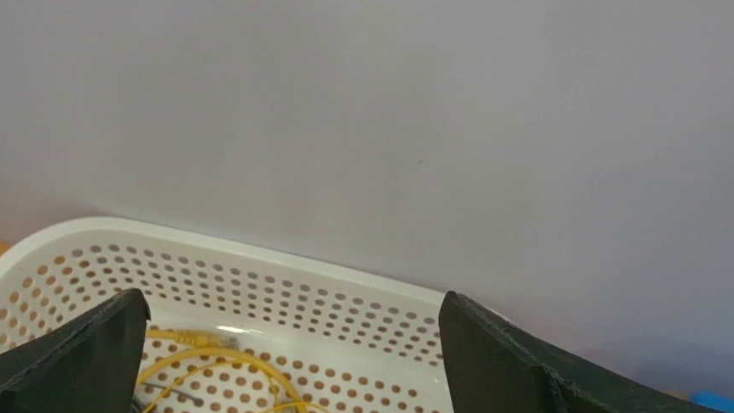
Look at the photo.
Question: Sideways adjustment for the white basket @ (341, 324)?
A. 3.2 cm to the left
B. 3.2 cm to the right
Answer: B. 3.2 cm to the right

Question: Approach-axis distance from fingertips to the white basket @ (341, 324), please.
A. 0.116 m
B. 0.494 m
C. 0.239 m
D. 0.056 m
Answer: A. 0.116 m

